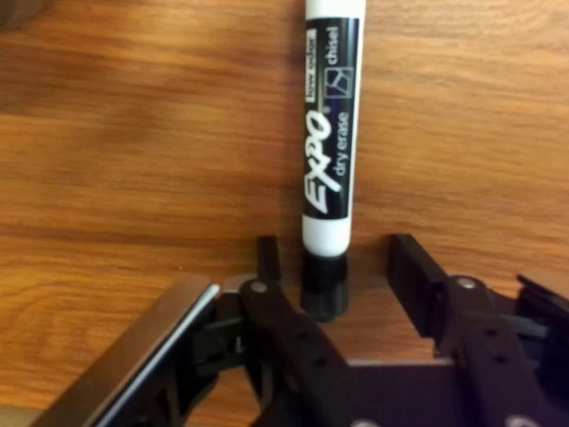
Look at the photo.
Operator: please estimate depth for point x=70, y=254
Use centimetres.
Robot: about 17.0 centimetres
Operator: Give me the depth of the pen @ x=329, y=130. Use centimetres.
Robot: about 14.9 centimetres
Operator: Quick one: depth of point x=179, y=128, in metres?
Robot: about 0.158 metres
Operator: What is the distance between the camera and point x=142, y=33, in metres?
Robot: about 0.147 metres
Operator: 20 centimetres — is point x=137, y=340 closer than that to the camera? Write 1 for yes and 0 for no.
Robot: 1
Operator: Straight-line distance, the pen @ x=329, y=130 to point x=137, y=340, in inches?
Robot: about 3.6 inches
